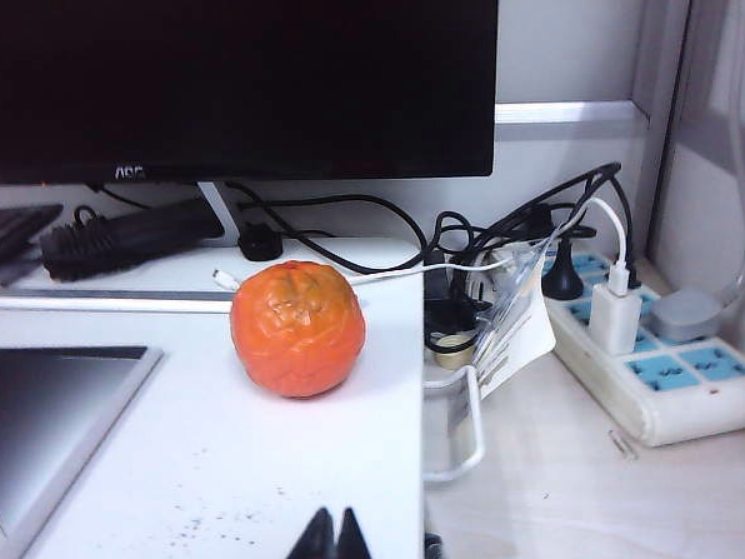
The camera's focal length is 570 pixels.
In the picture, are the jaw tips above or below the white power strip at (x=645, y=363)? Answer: below
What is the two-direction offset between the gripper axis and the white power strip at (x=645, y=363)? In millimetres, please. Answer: right 174 and down 154
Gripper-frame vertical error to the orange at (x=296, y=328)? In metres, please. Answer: down 0.082
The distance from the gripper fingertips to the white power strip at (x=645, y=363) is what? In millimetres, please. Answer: 336
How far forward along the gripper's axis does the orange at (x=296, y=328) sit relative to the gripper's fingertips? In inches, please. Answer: 6.9
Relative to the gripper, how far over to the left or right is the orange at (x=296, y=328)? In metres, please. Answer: left 0.042
